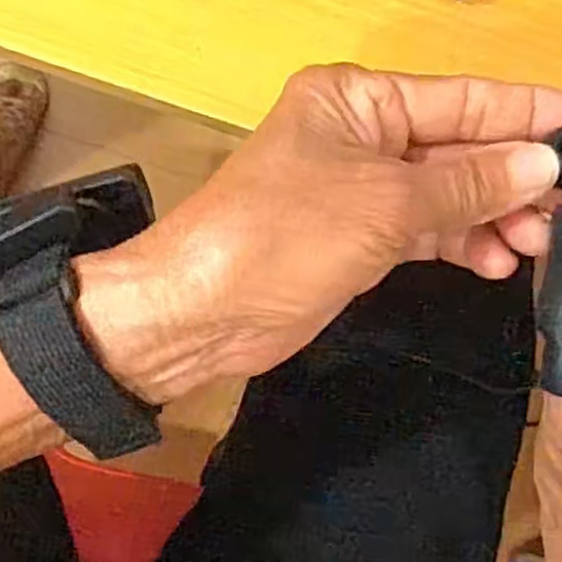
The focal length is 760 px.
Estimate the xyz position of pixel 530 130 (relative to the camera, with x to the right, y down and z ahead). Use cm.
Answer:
(7.3, -4.4, 23.4)

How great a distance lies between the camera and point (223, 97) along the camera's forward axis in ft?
0.92

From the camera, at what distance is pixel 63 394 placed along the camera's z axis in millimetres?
203

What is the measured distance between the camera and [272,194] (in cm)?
19.6

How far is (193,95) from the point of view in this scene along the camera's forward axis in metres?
0.28

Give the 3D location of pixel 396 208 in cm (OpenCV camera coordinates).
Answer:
(3.0, -1.9, 20.4)

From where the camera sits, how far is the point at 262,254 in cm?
19.4

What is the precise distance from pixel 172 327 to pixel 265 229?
0.117ft

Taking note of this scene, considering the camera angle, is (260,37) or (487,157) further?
(260,37)

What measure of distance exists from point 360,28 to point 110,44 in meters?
0.09

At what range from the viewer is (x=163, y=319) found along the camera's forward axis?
196 millimetres

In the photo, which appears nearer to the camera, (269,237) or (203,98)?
(269,237)

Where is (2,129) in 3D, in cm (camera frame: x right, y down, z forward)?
(-26.8, -14.6, 71.6)

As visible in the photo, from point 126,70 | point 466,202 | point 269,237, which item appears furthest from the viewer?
point 126,70

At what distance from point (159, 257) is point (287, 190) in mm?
37

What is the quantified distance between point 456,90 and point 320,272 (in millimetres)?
73

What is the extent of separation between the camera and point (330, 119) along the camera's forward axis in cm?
21.4

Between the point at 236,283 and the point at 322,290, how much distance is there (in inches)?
0.92

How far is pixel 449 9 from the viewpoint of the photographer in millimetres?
295

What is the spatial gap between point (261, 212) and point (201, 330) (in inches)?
1.38

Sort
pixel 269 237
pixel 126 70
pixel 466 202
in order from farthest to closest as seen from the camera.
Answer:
pixel 126 70 > pixel 466 202 > pixel 269 237

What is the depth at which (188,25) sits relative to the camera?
273 millimetres

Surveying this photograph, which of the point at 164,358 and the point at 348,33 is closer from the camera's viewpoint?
the point at 164,358
